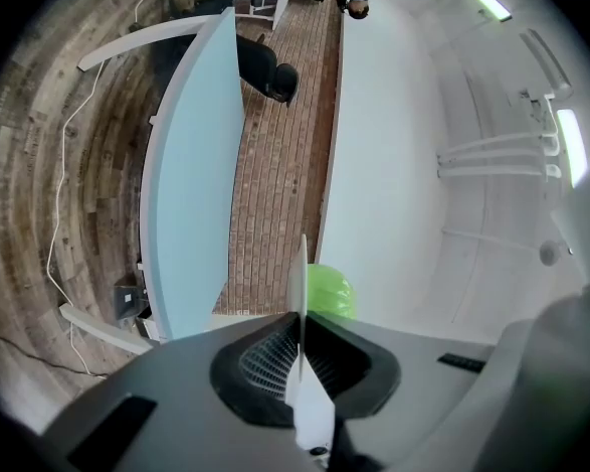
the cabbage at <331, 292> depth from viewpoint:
5 inches.
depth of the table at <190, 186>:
15 inches.
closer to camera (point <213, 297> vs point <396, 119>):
Point <213, 297>.
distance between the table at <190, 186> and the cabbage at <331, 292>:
18 inches.
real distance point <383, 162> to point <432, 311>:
83 inches.
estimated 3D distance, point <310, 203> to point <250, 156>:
21 inches.
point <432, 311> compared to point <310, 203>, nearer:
Point <310, 203>.
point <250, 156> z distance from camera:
38 inches.
